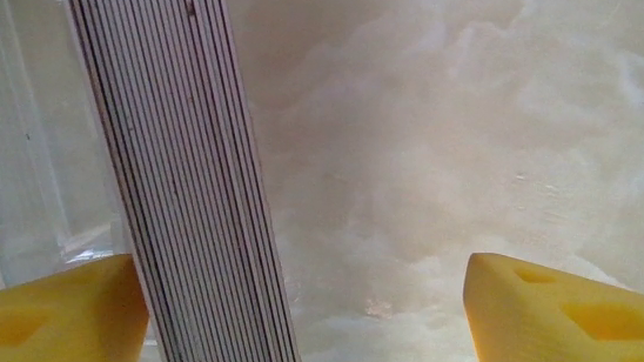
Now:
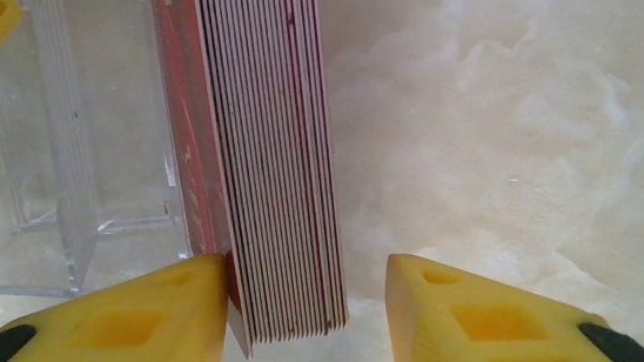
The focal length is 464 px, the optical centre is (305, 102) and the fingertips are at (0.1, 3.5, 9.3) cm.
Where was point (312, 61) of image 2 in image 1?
[222, 58]
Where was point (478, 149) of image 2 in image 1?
[477, 145]
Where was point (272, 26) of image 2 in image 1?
[168, 20]
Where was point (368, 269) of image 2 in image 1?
[363, 285]
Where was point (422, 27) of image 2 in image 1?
[402, 12]
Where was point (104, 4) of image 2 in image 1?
[55, 15]
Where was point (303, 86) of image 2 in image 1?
[215, 88]
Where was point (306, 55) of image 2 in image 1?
[214, 51]
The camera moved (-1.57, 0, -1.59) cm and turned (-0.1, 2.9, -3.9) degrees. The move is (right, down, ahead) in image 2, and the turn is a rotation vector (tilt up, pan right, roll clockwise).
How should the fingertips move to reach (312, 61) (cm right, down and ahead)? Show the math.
In image 1: (222, 58)
Lens distortion: small
Corrected for the turn = (222, 58) rotated by (0.1, -2.9, 3.9) degrees = (201, 50)
Disparity in x = 201 − 312 = -111 px
Pixels from centre = 201 − 305 = -104 px
Depth = (focal length × move right − pixels from centre × move ahead) / disparity = (464 × (-1.57) − (-104) × (-1.59)) / (-111) = (-728.48 − 165.36) / (-111) = -893.84 / (-111) = 8.1 cm
Right of the camera = (x − centre x) × depth / focal length = (312 − 305) × 8.1 / 464 = 0.1 cm
Down from the camera = (y − centre y) × depth / focal length = (61 − 102) × 8.1 / 464 = -0.7 cm
Offset = (right, down, depth) − fingertips = (0.1, -0.7, 8.1) − (0.1, 3.5, 9.3) = (0.0, -4.2, -1.2) cm
Would closing now pinch that exact spot? no
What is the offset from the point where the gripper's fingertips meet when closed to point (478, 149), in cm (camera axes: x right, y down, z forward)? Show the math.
In image 1: (477, 145)
Lens distortion: small
Corrected for the turn = (477, 145) rotated by (0.1, -2.9, 3.9) degrees = (448, 154)
Disparity in x = 448 − 478 = -30 px
Pixels from centre = 448 − 305 = 143 px
Depth = (focal length × move right − pixels from centre × move ahead) / disparity = (464 × (-1.57) − 143 × (-1.59)) / (-30) = (-728.48 − (-227.37)) / (-30) = -501.11 / (-30) = 16.7 cm
Right of the camera = (x − centre x) × depth / focal length = (478 − 305) × 16.7 / 464 = 6.2 cm
Down from the camera = (y − centre y) × depth / focal length = (149 − 102) × 16.7 / 464 = 1.7 cm
Offset = (right, down, depth) − fingertips = (6.2, 1.7, 16.7) − (0.1, 3.5, 9.3) = (6.1, -1.8, 7.4) cm
Would closing now pinch that exact spot? no
